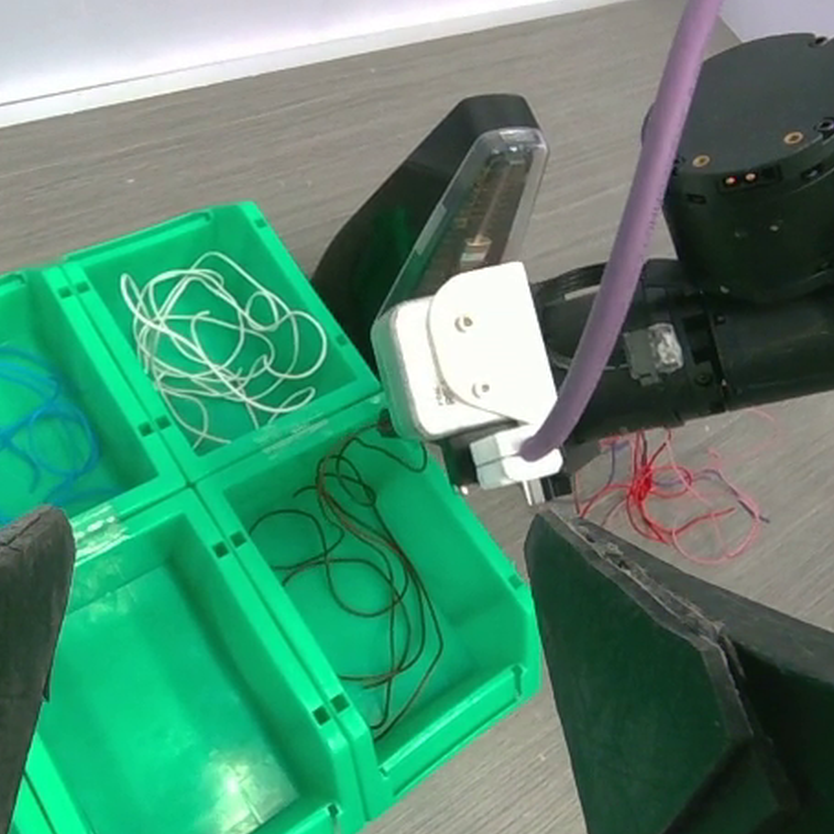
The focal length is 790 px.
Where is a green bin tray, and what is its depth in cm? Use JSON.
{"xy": [187, 735], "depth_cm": 40.7}
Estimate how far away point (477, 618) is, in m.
0.436
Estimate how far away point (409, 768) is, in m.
0.392
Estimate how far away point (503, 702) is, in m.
0.421
